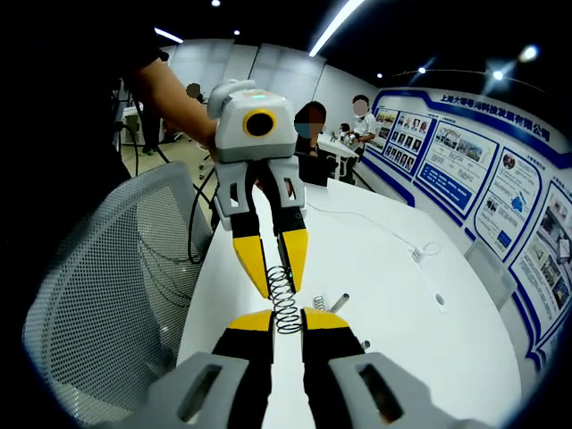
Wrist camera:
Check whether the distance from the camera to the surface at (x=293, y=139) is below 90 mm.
No.

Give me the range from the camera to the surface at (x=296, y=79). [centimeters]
Roughly 354.8 cm from the viewpoint.

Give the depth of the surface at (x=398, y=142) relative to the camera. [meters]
Somewhere near 2.889 m.

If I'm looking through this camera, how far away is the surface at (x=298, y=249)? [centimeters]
Roughly 15.6 cm from the viewpoint.

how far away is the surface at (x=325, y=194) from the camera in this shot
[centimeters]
Around 70.4 cm.

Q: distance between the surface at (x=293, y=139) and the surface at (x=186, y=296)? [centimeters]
Estimated: 30.4 cm.

